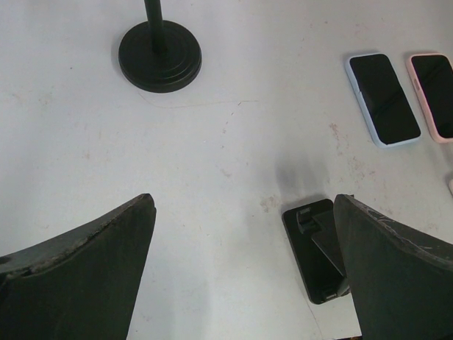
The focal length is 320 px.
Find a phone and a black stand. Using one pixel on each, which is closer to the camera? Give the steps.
Phone: pixel (446, 108), depth ~ 47.6 cm
Black stand: pixel (158, 49), depth ~ 42.3 cm
Compare the depths: 42.3 < 47.6
Closer to the camera: black stand
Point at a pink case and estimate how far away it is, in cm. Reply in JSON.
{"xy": [437, 137], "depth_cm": 46.1}
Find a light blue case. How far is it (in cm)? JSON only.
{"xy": [379, 143], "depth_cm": 44.4}
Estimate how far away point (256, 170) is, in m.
0.413
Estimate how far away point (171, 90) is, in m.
0.429
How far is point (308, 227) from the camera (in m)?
0.338
